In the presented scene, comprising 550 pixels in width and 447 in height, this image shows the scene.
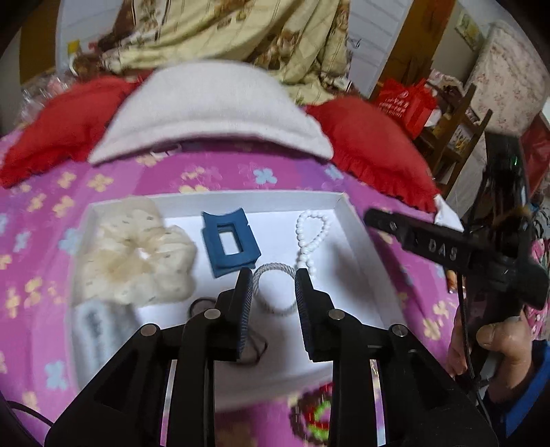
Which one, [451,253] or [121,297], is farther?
[121,297]

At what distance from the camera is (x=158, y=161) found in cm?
28.9

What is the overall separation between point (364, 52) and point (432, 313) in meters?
1.213

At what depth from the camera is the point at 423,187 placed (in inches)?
15.18

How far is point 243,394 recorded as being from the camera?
13.8 centimetres

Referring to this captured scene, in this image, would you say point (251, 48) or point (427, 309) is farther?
point (251, 48)

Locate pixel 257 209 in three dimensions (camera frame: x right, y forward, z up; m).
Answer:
(-0.018, 0.266, 0.020)

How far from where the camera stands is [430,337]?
21.2 centimetres

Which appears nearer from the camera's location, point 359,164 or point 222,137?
point 222,137

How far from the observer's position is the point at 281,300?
8.14 inches

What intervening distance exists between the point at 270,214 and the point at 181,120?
19.7cm

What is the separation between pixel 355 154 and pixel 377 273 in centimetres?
26.1

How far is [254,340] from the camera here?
0.175 m

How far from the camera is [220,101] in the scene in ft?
0.929

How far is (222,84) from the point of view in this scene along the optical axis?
29.5cm

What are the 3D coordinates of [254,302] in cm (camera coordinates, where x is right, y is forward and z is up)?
(-1.7, 19.9, -7.6)

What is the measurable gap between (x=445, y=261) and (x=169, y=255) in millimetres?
210
